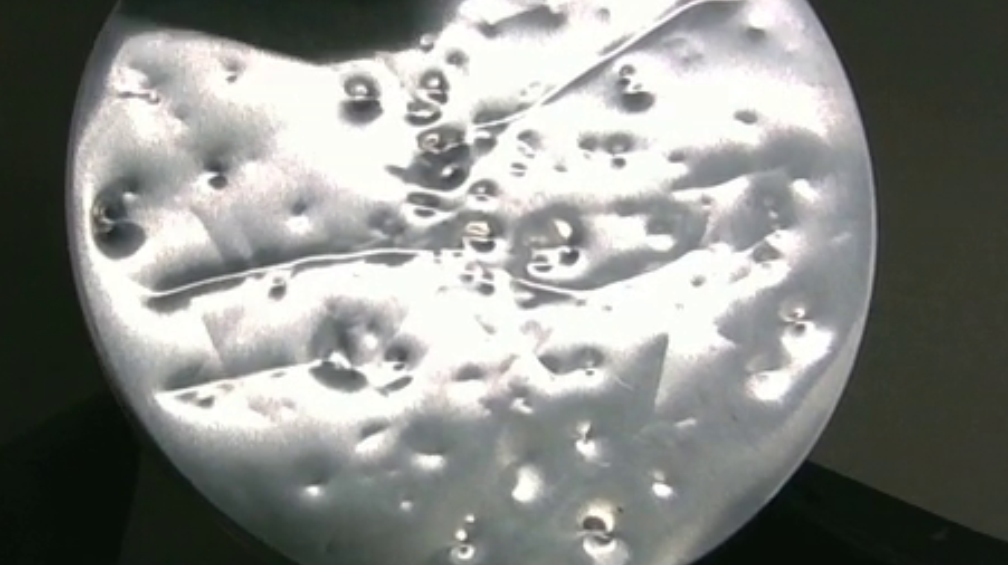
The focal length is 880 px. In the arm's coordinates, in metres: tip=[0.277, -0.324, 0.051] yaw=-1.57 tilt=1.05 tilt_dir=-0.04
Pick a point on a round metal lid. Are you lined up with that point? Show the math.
Round metal lid: pixel (472, 266)
Going straight down, the gripper lands at: (388, 413)
Error right in the image ≈ 0.004 m
Error up in the image ≈ 0.011 m
Image right, in the arm's axes = (cos(yaw), sin(yaw)) = (cos(-1.57), sin(-1.57)) = (0.001, -1.000)
Image up, in the arm's axes = (-sin(yaw), cos(yaw)) = (1.000, 0.001)
Move = error right × image right + error up × image up = 0.004 × (0.001, -1.000) + 0.011 × (1.000, 0.001) = (0.011, -0.004) m
Target = tip + move = (0.277, -0.324) + (0.011, -0.004) = (0.288, -0.328) m
Length of the move = √(0.011² + (-0.004)²) = 0.012 m
Lined up (within 0.02 m)? 0.012 < 0.02, so yes
